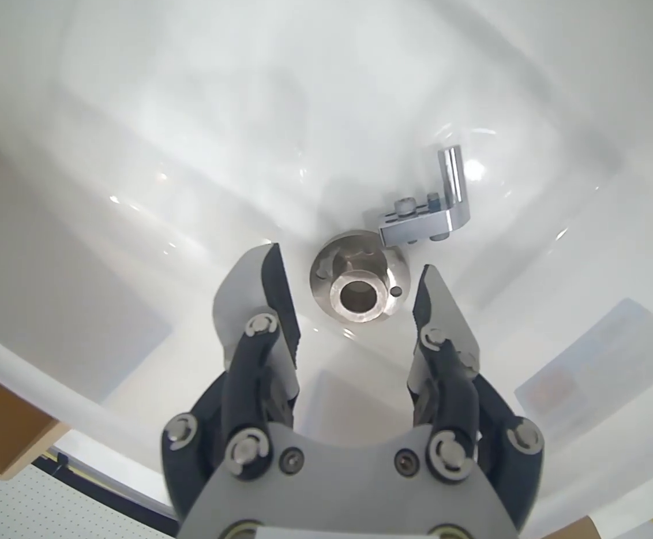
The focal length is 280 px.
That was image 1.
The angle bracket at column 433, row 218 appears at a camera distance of 13 cm.
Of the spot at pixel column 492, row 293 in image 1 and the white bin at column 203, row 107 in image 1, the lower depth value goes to the white bin at column 203, row 107 in image 1.
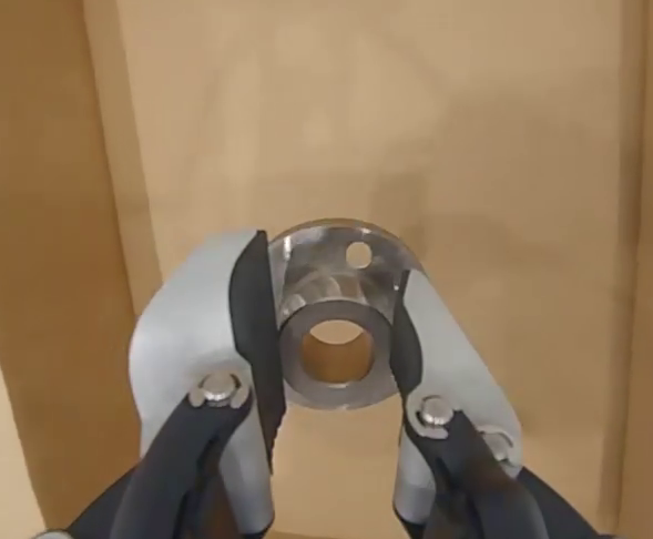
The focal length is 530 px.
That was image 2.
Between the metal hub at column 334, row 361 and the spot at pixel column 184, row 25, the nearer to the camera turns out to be the metal hub at column 334, row 361.
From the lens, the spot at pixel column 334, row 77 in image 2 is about 19 cm away.
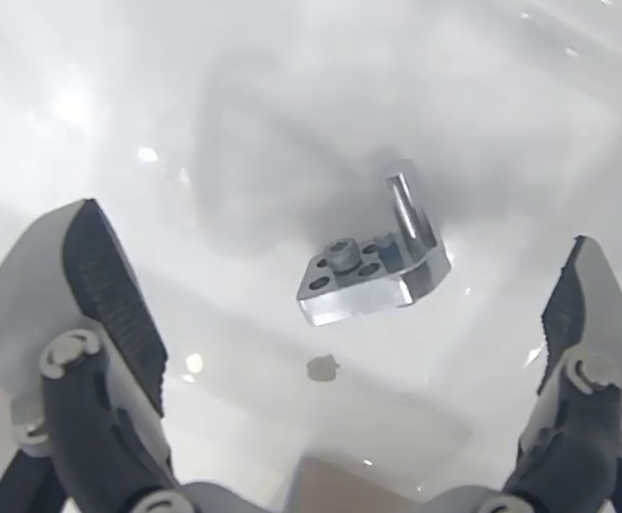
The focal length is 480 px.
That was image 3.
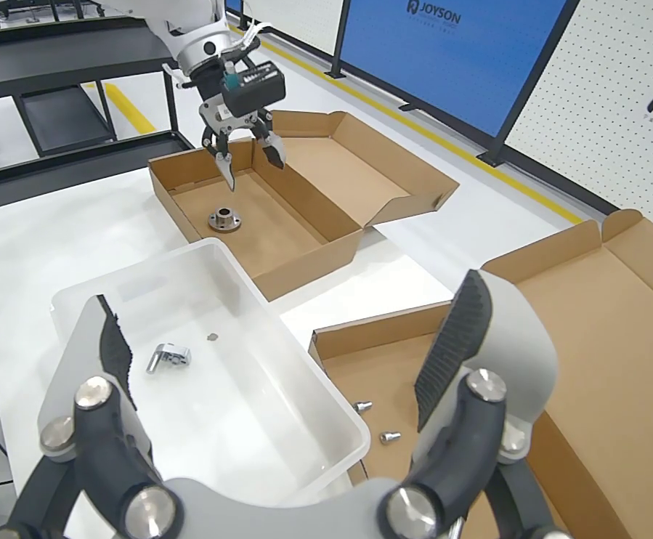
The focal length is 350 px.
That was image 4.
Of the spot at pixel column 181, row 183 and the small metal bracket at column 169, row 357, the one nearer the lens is the small metal bracket at column 169, row 357.
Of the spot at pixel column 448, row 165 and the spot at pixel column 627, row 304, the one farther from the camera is the spot at pixel column 448, row 165.
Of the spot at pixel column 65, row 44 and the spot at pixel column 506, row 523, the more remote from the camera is the spot at pixel column 65, row 44.
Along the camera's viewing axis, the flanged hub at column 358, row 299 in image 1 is 15 cm out.
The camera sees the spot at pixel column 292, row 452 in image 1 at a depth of 6 cm.
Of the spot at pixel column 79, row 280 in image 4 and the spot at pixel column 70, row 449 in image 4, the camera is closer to the spot at pixel column 70, row 449 in image 4.
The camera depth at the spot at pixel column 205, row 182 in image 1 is 15 cm.
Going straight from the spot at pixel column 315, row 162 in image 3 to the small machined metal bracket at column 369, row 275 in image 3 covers 4 cm.
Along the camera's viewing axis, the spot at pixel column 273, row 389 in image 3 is 18 cm out.
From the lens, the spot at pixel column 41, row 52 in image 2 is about 19 cm away.
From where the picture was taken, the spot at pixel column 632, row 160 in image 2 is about 18 cm away.
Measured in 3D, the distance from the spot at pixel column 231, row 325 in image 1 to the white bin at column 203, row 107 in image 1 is 11 cm.
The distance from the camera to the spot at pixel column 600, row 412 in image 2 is 20 cm.
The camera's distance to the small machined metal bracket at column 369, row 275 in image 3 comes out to 14 cm.
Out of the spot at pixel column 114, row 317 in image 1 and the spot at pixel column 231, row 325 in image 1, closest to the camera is the spot at pixel column 231, row 325 in image 1.
